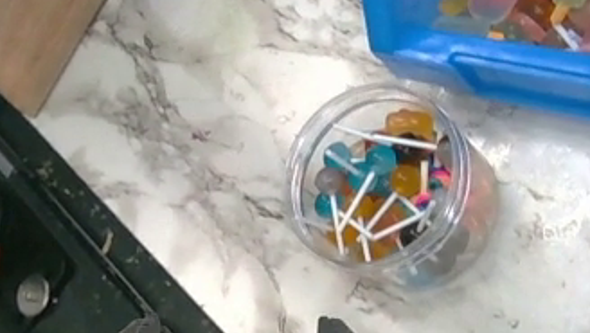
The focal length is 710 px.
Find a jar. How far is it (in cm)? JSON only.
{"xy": [385, 171], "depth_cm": 32.0}
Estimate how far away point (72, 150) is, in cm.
49.5
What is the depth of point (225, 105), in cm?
42.9
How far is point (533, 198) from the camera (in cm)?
32.2
